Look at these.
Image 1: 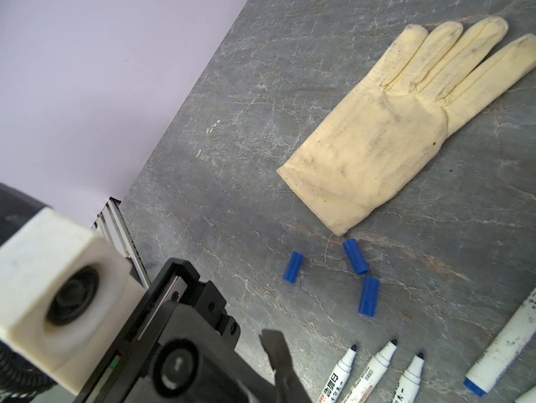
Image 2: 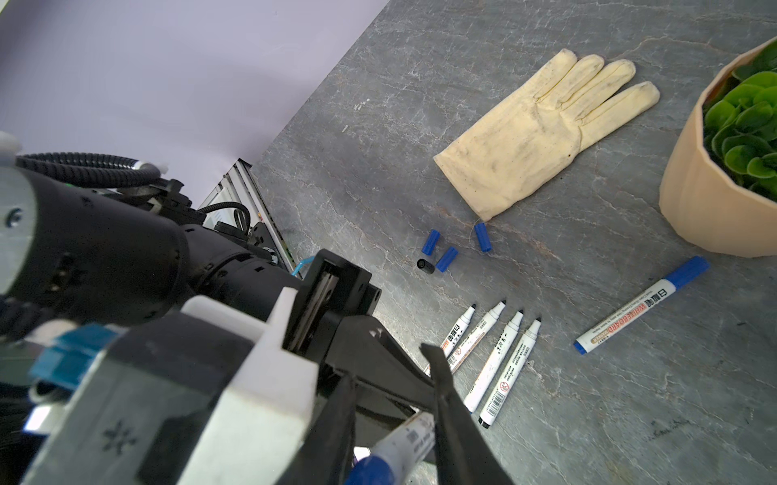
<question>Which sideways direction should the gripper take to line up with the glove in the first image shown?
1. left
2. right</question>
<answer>2.</answer>
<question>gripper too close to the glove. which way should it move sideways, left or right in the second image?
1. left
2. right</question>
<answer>1.</answer>
